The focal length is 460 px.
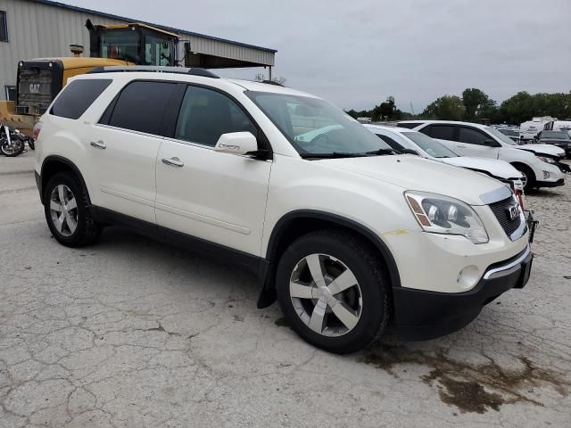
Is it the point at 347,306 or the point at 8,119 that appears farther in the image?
the point at 8,119

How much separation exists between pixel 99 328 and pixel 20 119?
309 inches

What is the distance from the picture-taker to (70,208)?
4.77 meters

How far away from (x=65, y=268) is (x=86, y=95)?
1740mm

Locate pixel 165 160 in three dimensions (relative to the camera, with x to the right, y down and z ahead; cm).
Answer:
(-98, -44, 378)

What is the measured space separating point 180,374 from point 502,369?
2077mm

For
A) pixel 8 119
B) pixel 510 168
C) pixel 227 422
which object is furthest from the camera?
pixel 8 119

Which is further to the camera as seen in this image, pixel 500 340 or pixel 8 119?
pixel 8 119

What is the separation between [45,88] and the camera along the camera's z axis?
9.35 metres

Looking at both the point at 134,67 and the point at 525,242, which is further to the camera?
the point at 134,67

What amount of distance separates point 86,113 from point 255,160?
221 cm

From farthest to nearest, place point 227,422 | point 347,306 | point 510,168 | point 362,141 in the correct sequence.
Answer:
point 510,168 > point 362,141 > point 347,306 > point 227,422

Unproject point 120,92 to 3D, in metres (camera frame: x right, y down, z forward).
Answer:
(-1.56, -1.15, 4.38)

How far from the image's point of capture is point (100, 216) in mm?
4492

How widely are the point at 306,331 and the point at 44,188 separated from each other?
11.5 ft

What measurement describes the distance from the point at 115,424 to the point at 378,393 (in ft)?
4.77

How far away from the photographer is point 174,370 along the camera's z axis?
9.25ft

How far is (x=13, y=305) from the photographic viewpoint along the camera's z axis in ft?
11.7

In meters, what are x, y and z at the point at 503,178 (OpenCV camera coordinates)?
(3.32, -0.54, 7.03)

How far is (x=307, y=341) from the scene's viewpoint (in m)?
3.20

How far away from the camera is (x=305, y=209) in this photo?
119 inches

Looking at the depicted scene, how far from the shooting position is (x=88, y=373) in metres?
2.73

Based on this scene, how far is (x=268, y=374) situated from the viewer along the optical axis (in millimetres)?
2848
